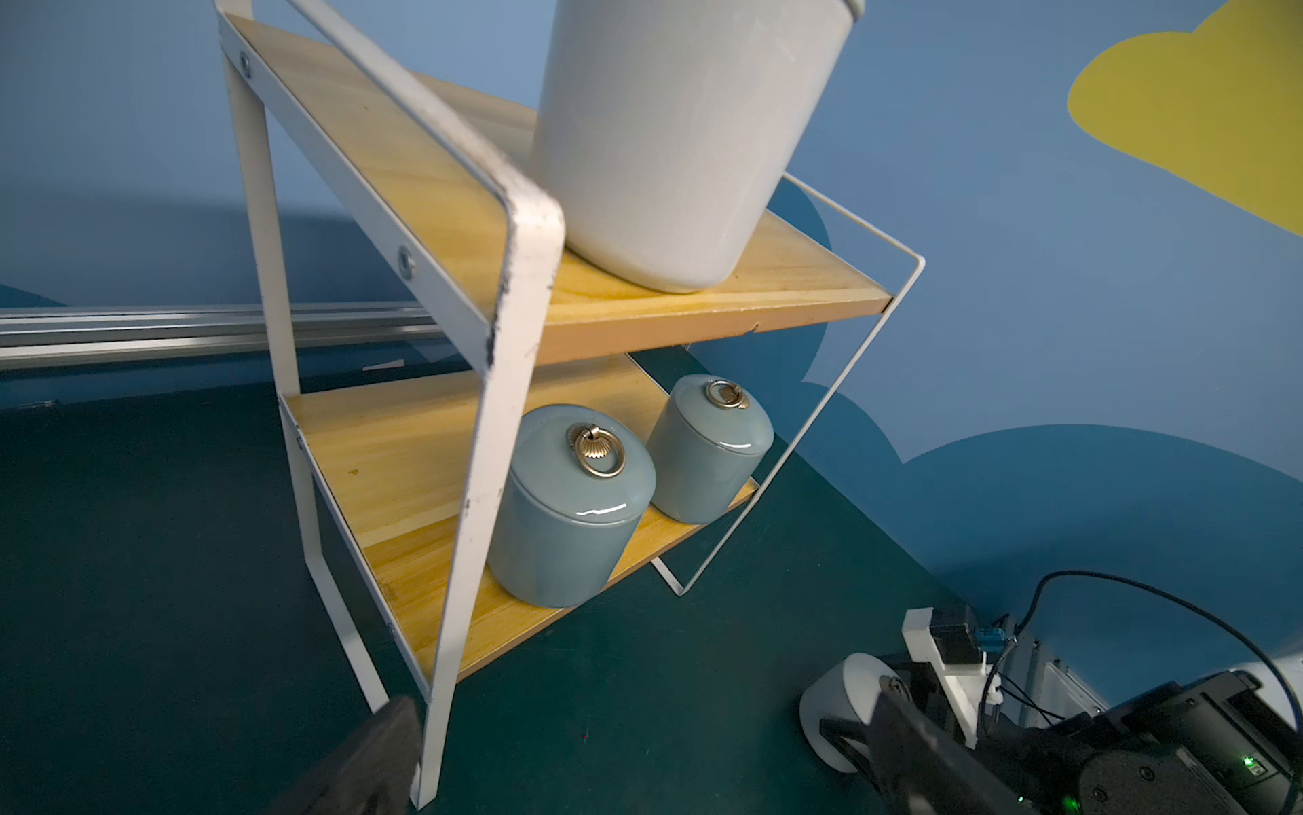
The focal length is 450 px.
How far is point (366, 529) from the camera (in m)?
0.23
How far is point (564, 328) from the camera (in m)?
0.10
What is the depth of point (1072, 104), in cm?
53.5
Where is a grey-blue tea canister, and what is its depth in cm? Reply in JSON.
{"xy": [712, 434], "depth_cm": 27.4}
